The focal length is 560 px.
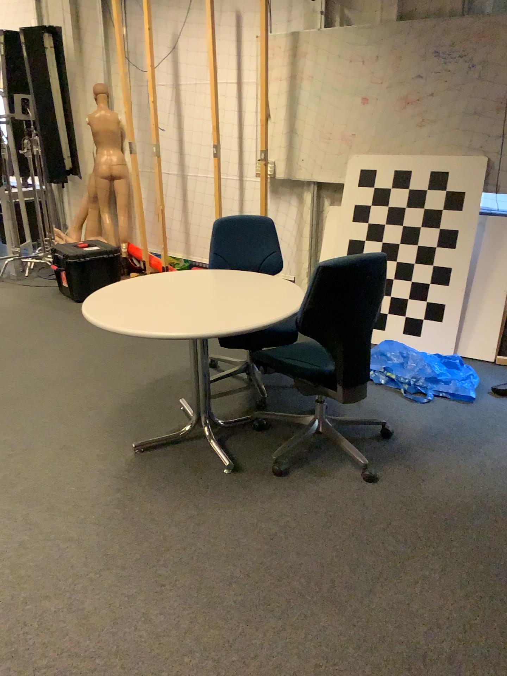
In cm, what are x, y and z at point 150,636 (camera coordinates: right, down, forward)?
(-31, 92, 169)

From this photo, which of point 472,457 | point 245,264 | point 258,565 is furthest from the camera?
point 245,264

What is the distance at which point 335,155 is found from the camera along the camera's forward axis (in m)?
4.08

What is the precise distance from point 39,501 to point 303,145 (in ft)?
10.1

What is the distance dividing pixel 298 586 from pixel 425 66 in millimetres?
3178

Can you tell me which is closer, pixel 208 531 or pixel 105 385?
pixel 208 531

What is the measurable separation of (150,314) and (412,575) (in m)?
1.36

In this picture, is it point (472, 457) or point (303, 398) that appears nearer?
point (472, 457)

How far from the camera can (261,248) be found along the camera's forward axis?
3.23 meters

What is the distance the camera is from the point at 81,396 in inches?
125

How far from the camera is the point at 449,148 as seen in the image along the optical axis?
3.60 metres

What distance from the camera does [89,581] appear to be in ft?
6.24

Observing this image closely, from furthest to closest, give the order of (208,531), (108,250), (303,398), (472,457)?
(108,250), (303,398), (472,457), (208,531)

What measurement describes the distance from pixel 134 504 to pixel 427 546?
45.1 inches

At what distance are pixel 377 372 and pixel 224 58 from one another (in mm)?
2953

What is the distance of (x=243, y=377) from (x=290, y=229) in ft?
5.40

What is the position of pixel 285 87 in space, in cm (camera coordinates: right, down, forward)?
(24, -179, 412)

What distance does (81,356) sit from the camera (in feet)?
12.2

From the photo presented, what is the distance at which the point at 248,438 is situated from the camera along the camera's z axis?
2.78 metres

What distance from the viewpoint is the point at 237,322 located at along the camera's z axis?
2.15m

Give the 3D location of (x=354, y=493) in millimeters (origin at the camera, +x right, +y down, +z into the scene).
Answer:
(425, 684, 2352)

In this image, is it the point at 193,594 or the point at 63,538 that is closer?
the point at 193,594

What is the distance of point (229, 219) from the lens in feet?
10.8
